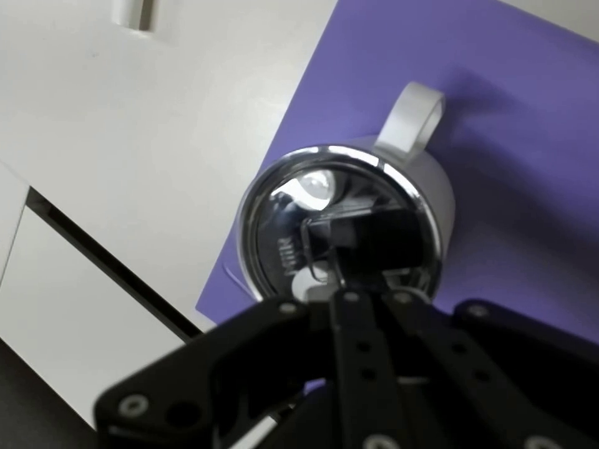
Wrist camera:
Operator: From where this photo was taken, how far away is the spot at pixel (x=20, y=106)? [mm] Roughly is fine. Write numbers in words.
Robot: Three hundred seventy-one millimetres.
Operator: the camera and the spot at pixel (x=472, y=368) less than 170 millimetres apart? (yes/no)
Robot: Yes.
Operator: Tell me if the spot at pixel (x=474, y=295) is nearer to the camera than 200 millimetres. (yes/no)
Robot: No.
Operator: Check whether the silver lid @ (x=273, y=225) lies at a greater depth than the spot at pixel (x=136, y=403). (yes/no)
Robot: Yes.
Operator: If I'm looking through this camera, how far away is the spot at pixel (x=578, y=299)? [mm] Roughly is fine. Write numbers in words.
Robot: Two hundred fifty-five millimetres.
